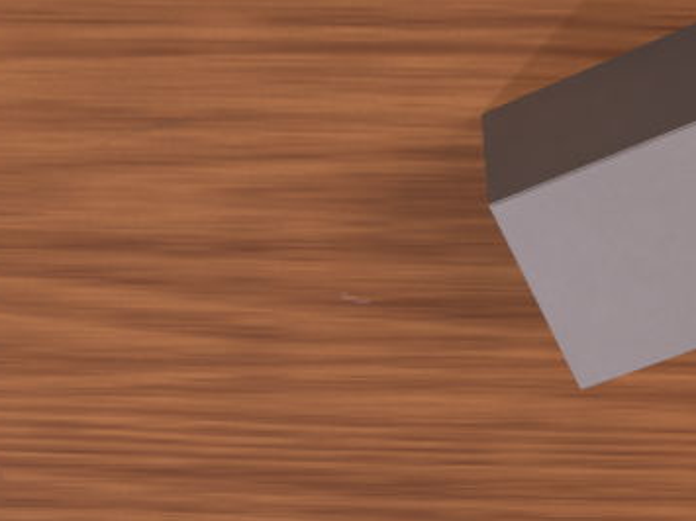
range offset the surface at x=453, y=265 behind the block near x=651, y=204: 0.041 m
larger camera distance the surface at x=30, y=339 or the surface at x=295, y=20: the surface at x=30, y=339
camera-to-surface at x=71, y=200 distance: 0.162 m
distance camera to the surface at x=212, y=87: 0.150 m
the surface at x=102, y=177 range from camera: 0.159 m
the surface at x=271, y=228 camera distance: 0.161 m
